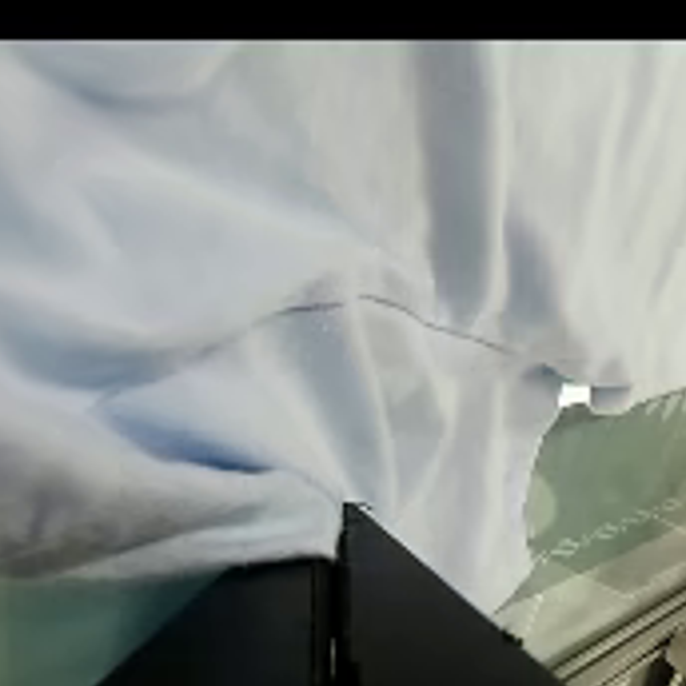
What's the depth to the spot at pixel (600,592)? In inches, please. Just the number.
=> 16.8
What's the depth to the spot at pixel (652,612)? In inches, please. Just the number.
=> 19.5
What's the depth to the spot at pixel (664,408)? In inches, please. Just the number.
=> 15.1
